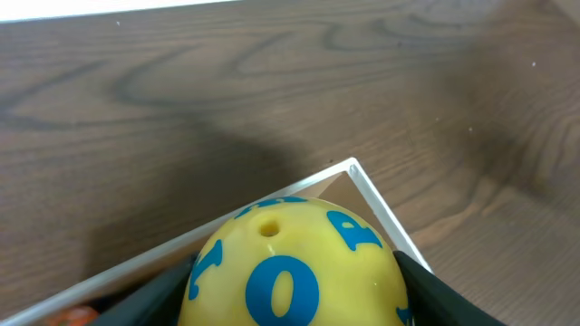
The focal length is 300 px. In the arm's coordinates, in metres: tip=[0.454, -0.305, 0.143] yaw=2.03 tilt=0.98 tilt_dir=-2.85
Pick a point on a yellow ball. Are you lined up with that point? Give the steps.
Yellow ball: pixel (294, 273)
Going straight down, the gripper lands at: (290, 267)
Gap right in the image ≈ -0.006 m
Gap up in the image ≈ -0.006 m
Image right, in the arm's axes = (cos(yaw), sin(yaw)) = (cos(2.03), sin(2.03)) = (-0.443, 0.896)
Image up, in the arm's axes = (-sin(yaw), cos(yaw)) = (-0.896, -0.443)
Move = gap right × image right + gap up × image up = -0.006 × (-0.443, 0.896) + (-0.006) × (-0.896, -0.443) = (0.008, -0.003) m
Target = tip + move = (0.454, -0.305) + (0.008, -0.003) = (0.462, -0.308) m
Distance to move = √(0.008² + (-0.003)²) = 0.009 m
Lined up (within 0.02 m)? 0.009 < 0.02, so yes
